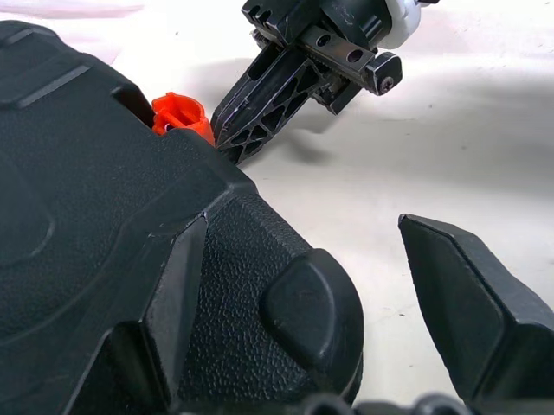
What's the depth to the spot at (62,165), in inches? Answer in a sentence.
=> The z-distance from the camera to the spot at (62,165) is 5.0 inches.
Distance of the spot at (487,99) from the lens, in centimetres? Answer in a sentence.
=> Along the camera's viewing axis, the spot at (487,99) is 19.8 centimetres out.
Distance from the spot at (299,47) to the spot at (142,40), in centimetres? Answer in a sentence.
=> A straight line from the spot at (142,40) to the spot at (299,47) would be 13.7 centimetres long.
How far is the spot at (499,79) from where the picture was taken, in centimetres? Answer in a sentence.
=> The depth of the spot at (499,79) is 20.7 centimetres.
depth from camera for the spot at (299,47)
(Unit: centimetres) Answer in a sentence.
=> Relative to the camera, the spot at (299,47) sits at a depth of 15.4 centimetres.
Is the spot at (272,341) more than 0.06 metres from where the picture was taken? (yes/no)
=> yes
